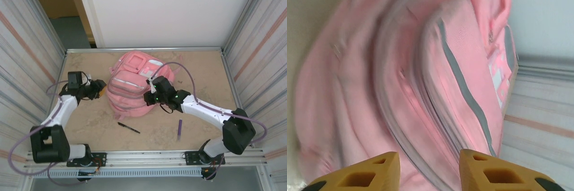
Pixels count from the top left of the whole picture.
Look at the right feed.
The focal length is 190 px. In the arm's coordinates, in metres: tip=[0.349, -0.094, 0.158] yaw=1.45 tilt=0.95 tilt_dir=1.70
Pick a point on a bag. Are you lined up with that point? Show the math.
Bag: pixel (432, 86)
Where the gripper would land if lowered straight down: (313, 105)
Offset right in the picture ≈ 0.058 m
Offset up in the picture ≈ 0.020 m
Picture right, in the arm's axes = (cos(yaw), sin(yaw)) = (cos(1.45), sin(1.45)) = (0.121, 0.993)
Picture up, in the arm's axes = (-sin(yaw), cos(yaw)) = (-0.993, 0.121)
Move = offset right × picture right + offset up × picture up = 0.058 × (0.121, 0.993) + 0.020 × (-0.993, 0.121) = (-0.013, 0.060) m
New position = tip + move = (0.349, -0.094) + (-0.013, 0.060) = (0.336, -0.034) m
Distance to move = √((-0.013)² + 0.060²) = 0.061 m
Lined up (within 0.02 m)? 0.061 ≥ 0.02, so no
